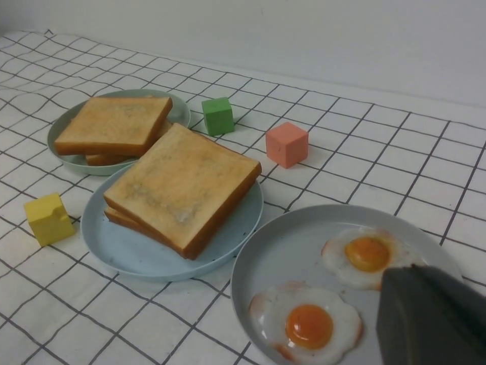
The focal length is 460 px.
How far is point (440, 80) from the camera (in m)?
0.589
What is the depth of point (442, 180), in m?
0.489
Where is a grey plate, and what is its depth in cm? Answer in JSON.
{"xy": [279, 256], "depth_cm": 42.8}
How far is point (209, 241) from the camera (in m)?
0.454
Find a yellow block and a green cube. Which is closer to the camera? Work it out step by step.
Yellow block: at (50, 223), depth ≈ 46.4 cm
Green cube: at (216, 107), depth ≈ 59.1 cm
Comparison: 46.4 < 59.1
Closer: yellow block
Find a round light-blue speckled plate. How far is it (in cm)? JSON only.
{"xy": [135, 255], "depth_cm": 45.0}
